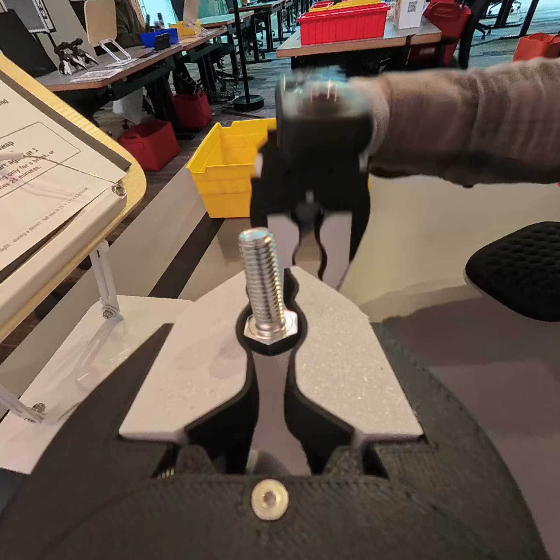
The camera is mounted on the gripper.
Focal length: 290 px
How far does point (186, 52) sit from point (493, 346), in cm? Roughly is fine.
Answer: About 367 cm, straight-line.
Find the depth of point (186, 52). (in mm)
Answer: 2962 mm.
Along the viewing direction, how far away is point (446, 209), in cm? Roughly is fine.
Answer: It's 51 cm away.
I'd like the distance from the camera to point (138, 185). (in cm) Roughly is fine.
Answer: Roughly 32 cm.
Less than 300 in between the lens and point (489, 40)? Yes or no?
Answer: Yes
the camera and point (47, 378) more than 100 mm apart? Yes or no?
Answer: Yes
